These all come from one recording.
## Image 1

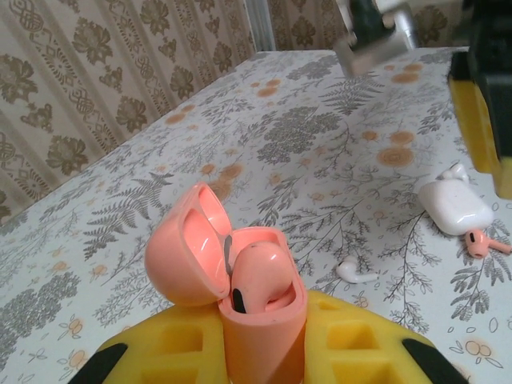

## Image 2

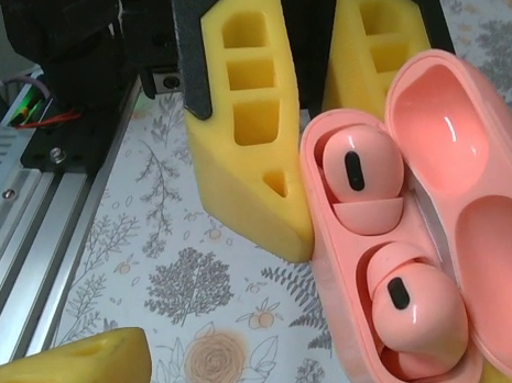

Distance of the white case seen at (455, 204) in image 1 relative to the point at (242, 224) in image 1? 20.0 cm.
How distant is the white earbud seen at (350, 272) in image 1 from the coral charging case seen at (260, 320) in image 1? 20.3 cm.
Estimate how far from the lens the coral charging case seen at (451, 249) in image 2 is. 7.4 cm.
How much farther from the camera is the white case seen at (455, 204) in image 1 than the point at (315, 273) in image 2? 17.0 cm.
